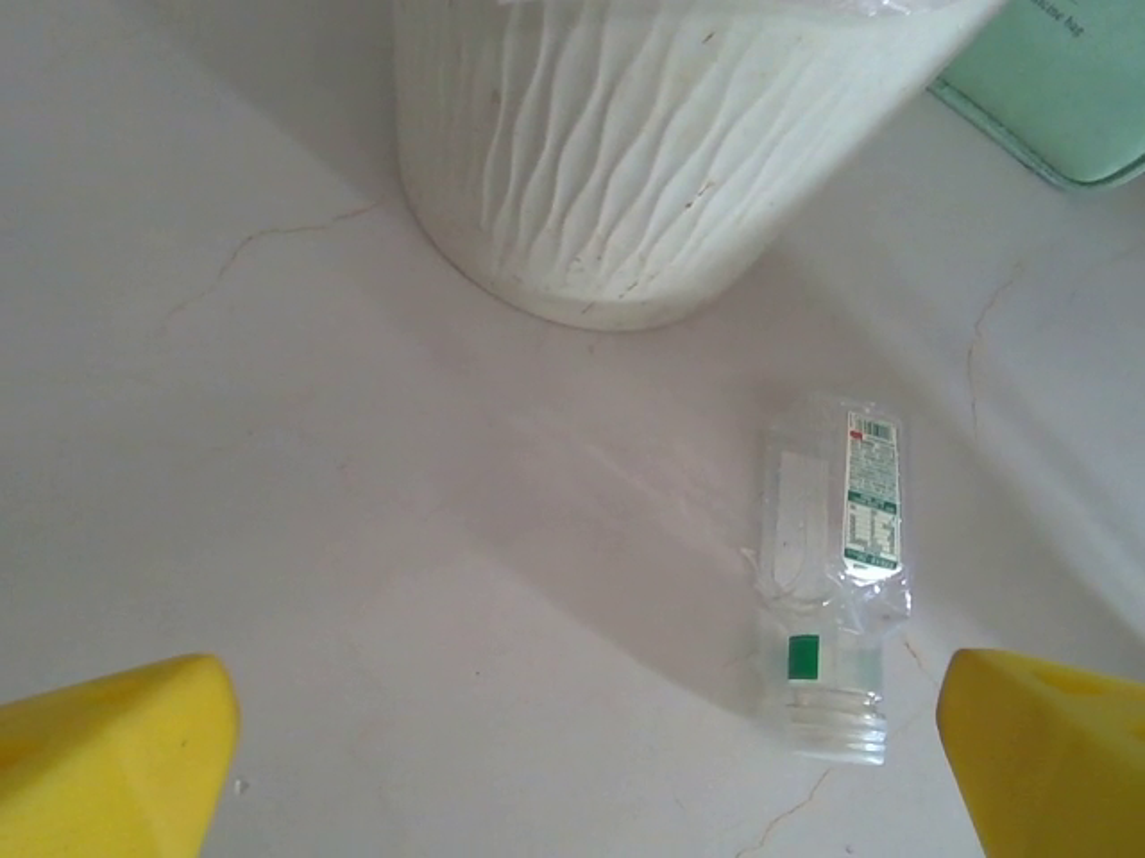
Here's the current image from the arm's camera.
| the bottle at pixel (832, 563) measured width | 6.7 cm |
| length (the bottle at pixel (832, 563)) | 16.1 cm |
